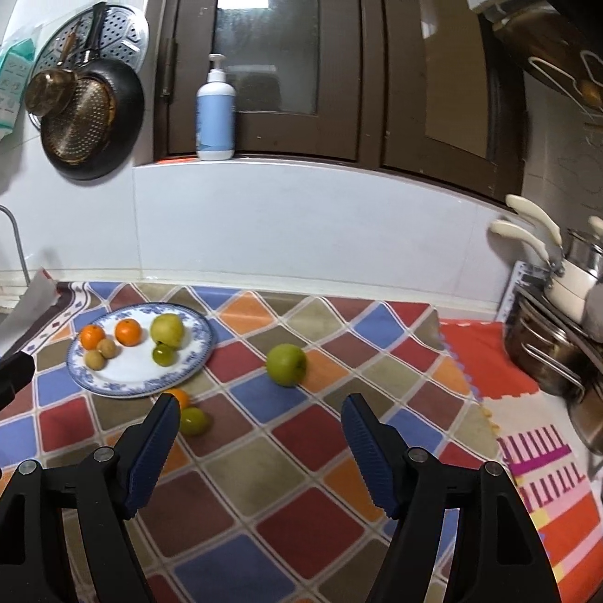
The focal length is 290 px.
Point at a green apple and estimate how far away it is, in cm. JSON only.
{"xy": [287, 364], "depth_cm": 31.7}
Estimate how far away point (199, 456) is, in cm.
24.7
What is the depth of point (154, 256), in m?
0.472
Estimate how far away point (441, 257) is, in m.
0.423
